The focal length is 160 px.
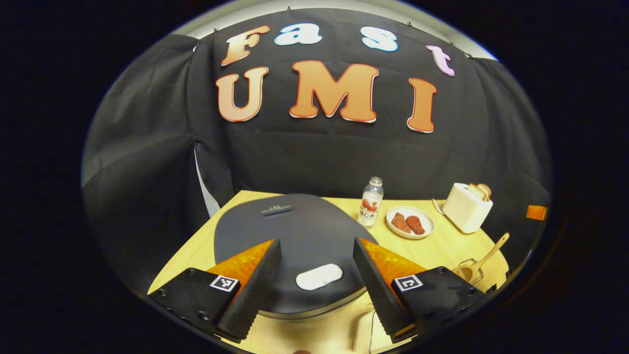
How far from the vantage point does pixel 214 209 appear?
95.3 centimetres

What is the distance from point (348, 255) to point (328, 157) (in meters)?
0.584

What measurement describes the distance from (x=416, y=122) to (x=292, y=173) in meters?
0.665

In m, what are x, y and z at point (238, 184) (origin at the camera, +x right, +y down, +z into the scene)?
(-0.505, 0.038, 0.953)

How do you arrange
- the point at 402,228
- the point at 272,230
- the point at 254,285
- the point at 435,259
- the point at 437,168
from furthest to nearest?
1. the point at 437,168
2. the point at 402,228
3. the point at 435,259
4. the point at 272,230
5. the point at 254,285

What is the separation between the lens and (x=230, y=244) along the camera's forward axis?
0.156 metres

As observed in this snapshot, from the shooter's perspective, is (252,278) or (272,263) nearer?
(252,278)

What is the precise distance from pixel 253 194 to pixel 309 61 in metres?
0.768

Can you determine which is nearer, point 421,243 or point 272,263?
point 272,263

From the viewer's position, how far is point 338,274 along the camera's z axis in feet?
0.410

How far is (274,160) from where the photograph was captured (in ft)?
2.466

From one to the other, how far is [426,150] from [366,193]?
0.469 m

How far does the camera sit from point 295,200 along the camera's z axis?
0.937ft

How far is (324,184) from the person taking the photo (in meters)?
0.762

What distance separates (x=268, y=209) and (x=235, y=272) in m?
0.171

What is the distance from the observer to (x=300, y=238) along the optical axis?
0.598 ft

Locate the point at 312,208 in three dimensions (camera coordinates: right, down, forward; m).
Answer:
(-0.004, 0.055, 0.258)

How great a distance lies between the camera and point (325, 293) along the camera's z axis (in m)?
0.105

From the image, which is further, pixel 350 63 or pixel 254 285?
pixel 350 63

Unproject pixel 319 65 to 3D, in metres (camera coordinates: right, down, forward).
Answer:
(0.020, -0.552, 0.503)

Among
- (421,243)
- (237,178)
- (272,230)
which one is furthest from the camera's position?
(237,178)

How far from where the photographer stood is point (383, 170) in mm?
690

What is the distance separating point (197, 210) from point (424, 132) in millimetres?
1407
